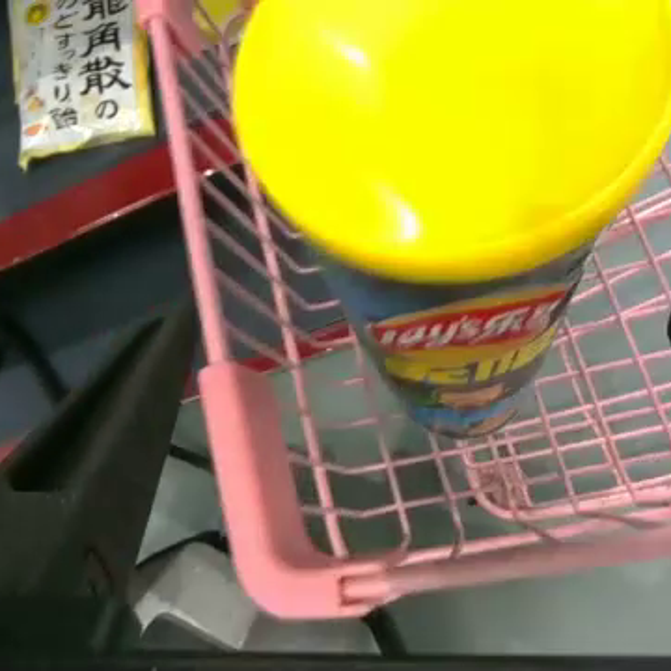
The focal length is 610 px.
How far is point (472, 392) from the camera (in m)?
0.17
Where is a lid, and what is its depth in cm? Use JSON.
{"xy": [453, 122], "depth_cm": 8.1}
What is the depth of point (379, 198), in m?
0.08
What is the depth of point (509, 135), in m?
0.08
